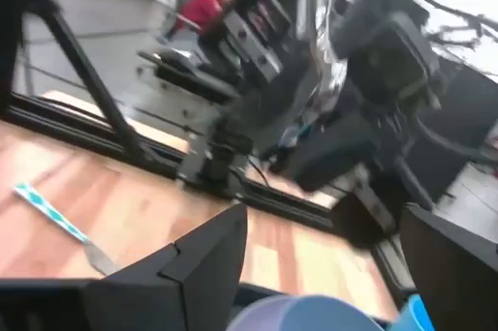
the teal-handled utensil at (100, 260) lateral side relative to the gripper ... left
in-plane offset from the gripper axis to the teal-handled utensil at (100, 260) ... left: 9 inches; down: 7 inches
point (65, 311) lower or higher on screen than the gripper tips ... lower
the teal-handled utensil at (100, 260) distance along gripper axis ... 8 inches
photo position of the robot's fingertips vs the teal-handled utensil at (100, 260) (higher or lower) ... higher
